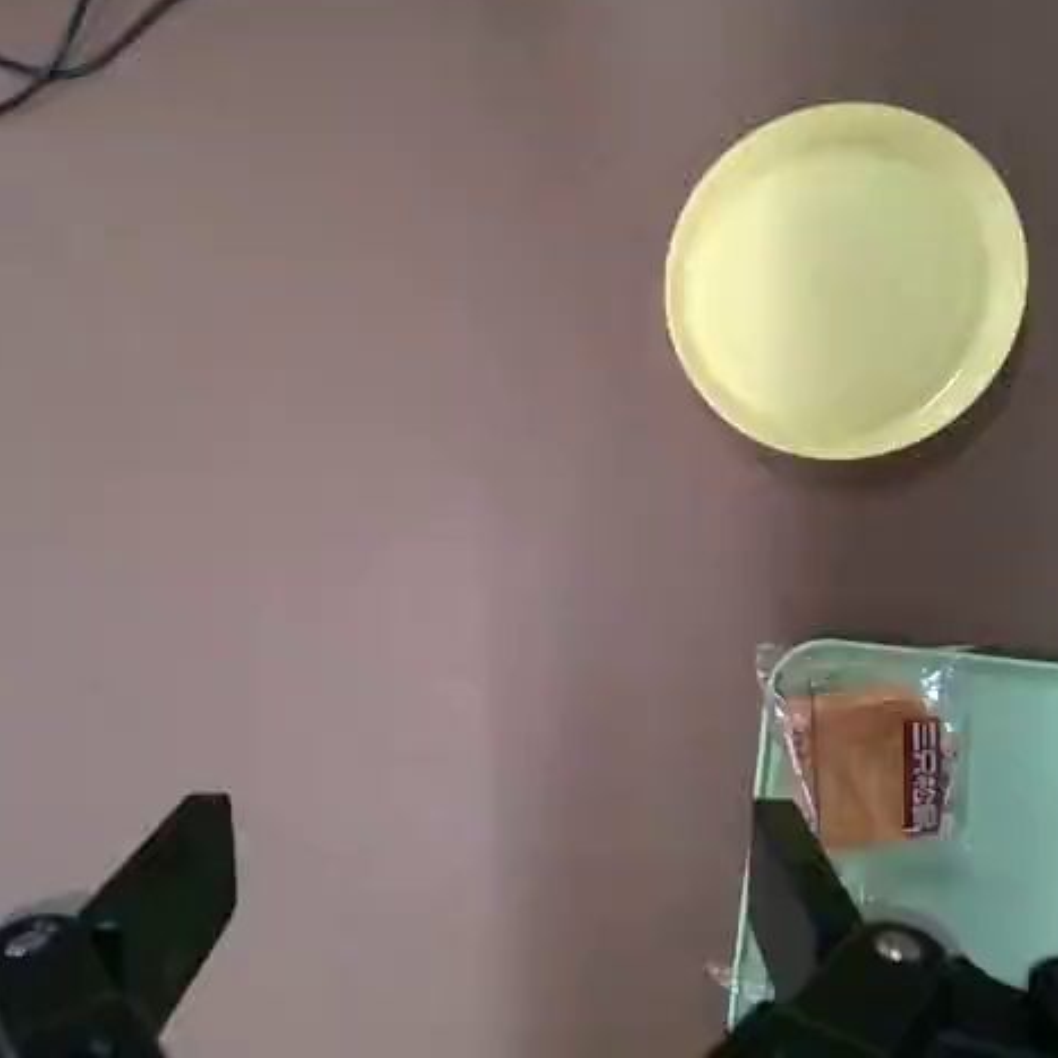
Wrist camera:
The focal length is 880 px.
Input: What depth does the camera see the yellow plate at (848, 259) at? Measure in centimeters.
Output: It's about 47.7 centimeters away.
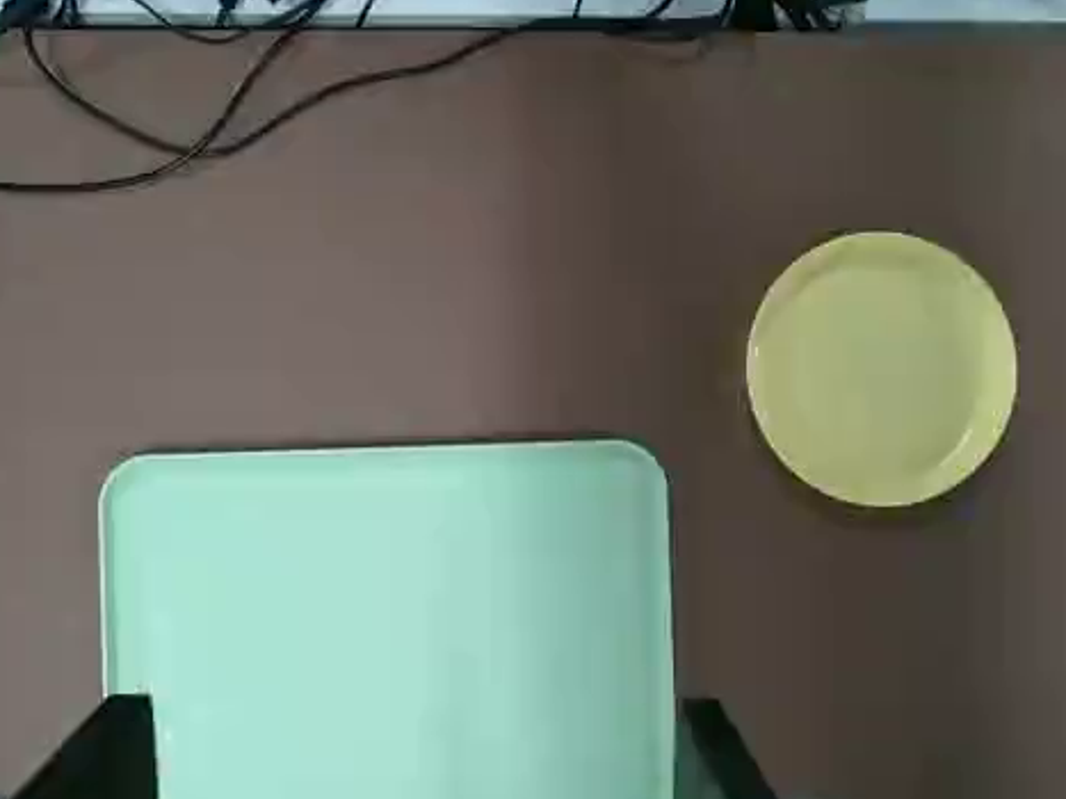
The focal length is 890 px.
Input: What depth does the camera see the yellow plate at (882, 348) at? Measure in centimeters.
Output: It's about 61.0 centimeters away.
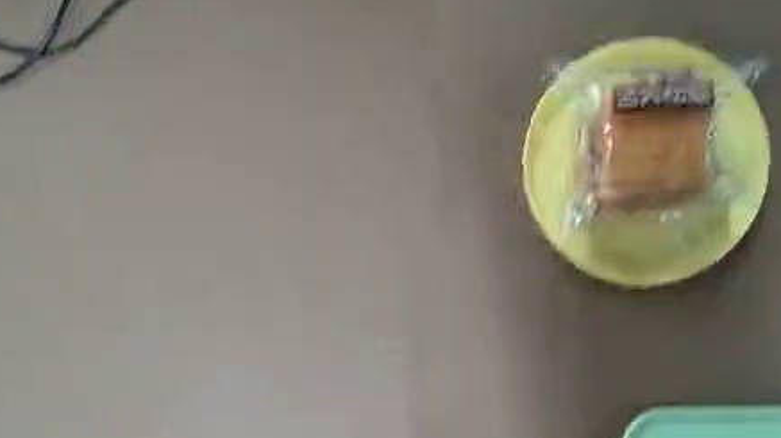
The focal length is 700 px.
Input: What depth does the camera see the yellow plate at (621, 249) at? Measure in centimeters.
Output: It's about 54.1 centimeters away.
